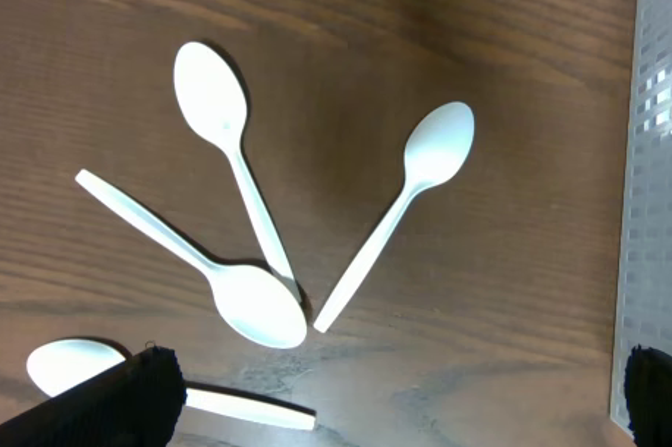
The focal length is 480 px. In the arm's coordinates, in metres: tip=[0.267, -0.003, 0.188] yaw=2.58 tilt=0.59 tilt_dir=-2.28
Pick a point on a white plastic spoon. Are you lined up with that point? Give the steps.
White plastic spoon: at (439, 145)
Going straight down, the gripper lands at: (364, 300)
Error right in the image ~ 0.045 m
Error up in the image ~ 0.097 m
Image right, in the arm's axes = (cos(yaw), sin(yaw)) = (cos(2.58), sin(2.58)) = (-0.846, 0.533)
Image up, in the arm's axes = (-sin(yaw), cos(yaw)) = (-0.533, -0.846)
Move = error right * image right + error up * image up = 0.045 * (-0.846, 0.533) + 0.097 * (-0.533, -0.846) = (-0.090, -0.058) m
New position = tip + move = (0.267, -0.003) + (-0.090, -0.058) = (0.177, -0.061) m
Length of the move = sqrt((-0.090)**2 + (-0.058)**2) = 0.107 m
Lined up (within 0.02 m)? 0.107 >= 0.02, so no
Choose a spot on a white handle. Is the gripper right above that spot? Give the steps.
White handle: at (128, 210)
Going straight down, the gripper lands at: (364, 300)
Error right in the image ~ -0.143 m
Error up in the image ~ 0.053 m
Image right, in the arm's axes = (cos(yaw), sin(yaw)) = (cos(2.58), sin(2.58)) = (-0.846, 0.533)
Image up, in the arm's axes = (-sin(yaw), cos(yaw)) = (-0.533, -0.846)
Move = error right * image right + error up * image up = -0.143 * (-0.846, 0.533) + 0.053 * (-0.533, -0.846) = (0.093, -0.121) m
New position = tip + move = (0.267, -0.003) + (0.093, -0.121) = (0.360, -0.124) m
Length of the move = sqrt(0.093**2 + (-0.121)**2) = 0.153 m
Lined up (within 0.02 m)? 0.153 >= 0.02, so no
